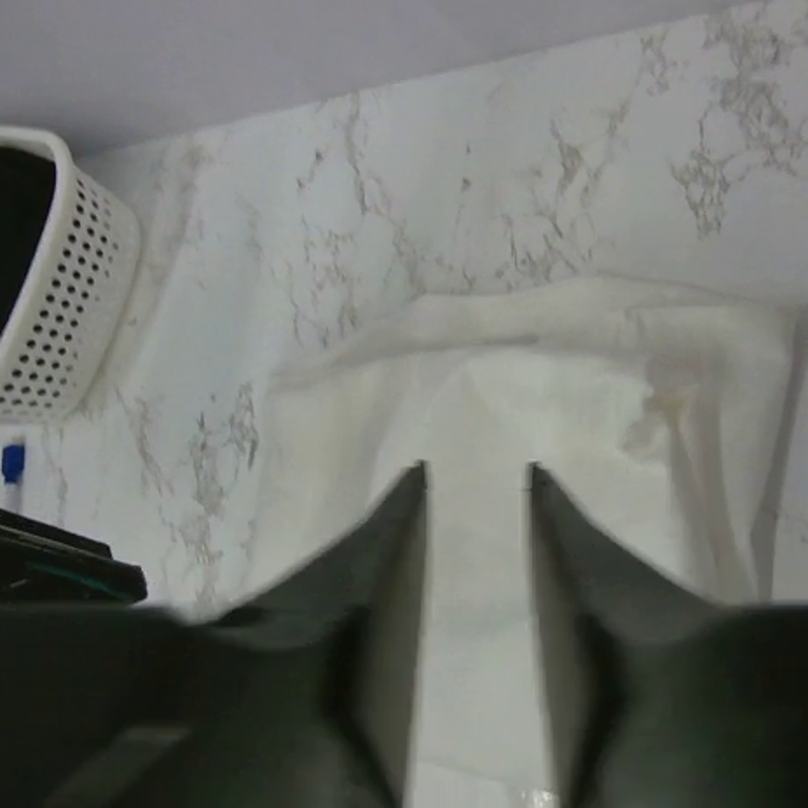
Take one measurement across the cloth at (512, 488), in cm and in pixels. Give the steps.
True span ≈ 24.5 cm
Edges: (468, 771), (544, 288)
Span in the image = √((544 - 468)² + (771 - 288)²) = 489 px
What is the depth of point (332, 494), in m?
0.36
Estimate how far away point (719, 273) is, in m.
0.34
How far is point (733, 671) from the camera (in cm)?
3.5
